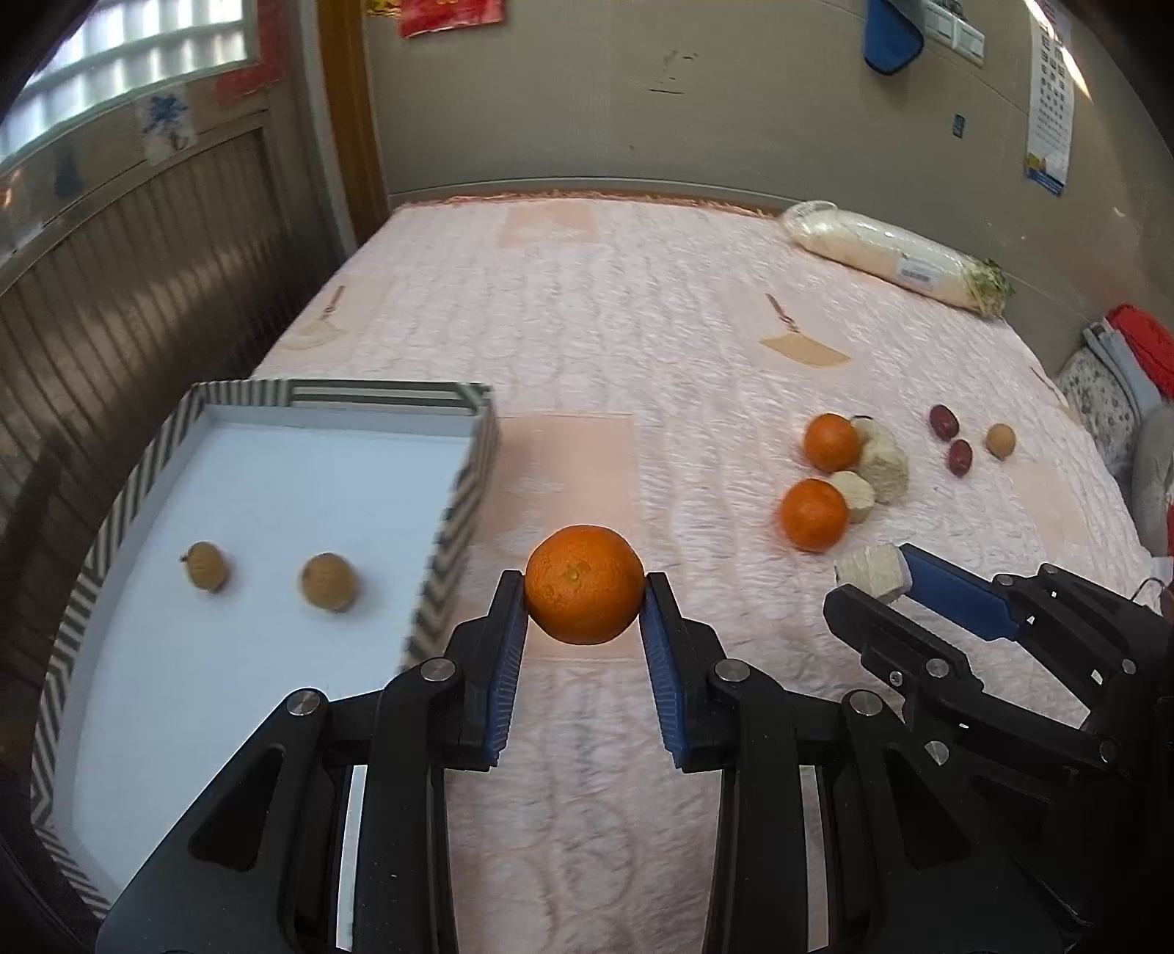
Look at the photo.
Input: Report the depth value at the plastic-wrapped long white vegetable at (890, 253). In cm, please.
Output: Estimated at 36.8 cm.
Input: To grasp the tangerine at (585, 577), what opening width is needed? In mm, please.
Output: That'd be about 31 mm.
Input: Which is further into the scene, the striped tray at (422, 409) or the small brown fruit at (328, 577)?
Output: The more distant is the striped tray.
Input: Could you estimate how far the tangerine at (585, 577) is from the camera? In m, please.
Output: The depth is 0.107 m.
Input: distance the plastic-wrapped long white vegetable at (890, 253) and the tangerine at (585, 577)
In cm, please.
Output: About 51.0 cm apart.
